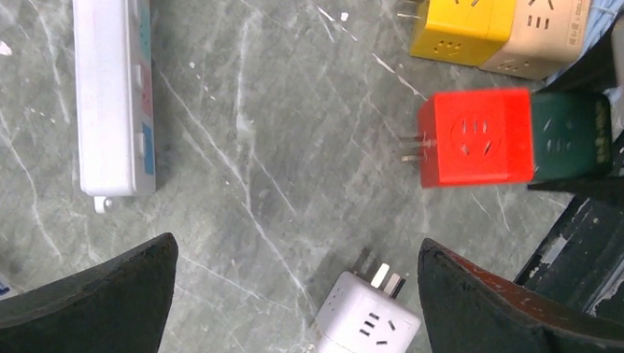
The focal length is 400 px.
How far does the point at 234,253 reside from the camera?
1.039ft

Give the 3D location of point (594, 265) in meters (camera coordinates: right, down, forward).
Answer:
(0.253, 0.080, 0.352)

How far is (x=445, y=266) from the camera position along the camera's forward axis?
11.7 centimetres

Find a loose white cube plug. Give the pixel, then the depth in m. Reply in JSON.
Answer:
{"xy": [367, 328], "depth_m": 0.269}

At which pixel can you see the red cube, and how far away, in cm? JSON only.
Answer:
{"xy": [474, 137], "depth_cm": 25.3}

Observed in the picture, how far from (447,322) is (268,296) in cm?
22.5

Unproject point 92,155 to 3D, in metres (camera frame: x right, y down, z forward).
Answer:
(-0.126, -0.012, 0.232)

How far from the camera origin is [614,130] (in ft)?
1.19

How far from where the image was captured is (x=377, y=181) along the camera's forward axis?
33.3 centimetres

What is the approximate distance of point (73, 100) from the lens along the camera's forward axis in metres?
0.31

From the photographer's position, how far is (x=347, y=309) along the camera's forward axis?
0.27 metres

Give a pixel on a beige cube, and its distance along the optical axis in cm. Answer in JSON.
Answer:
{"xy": [546, 28], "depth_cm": 29.1}

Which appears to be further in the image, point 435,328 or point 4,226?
point 4,226

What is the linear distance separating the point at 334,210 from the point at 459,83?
0.15 metres

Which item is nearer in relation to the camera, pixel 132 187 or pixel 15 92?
pixel 132 187

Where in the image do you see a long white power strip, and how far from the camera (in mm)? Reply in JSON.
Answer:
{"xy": [113, 83], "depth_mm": 235}

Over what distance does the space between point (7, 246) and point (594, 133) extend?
419 millimetres

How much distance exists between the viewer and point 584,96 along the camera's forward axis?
0.854 ft

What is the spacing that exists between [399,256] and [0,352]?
11.77 inches

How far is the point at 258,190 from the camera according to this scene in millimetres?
321

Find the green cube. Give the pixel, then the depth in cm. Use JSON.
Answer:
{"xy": [570, 134], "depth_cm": 26.1}

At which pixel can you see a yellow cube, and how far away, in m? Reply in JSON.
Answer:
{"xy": [465, 13], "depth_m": 0.281}

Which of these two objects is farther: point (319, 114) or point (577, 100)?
point (319, 114)
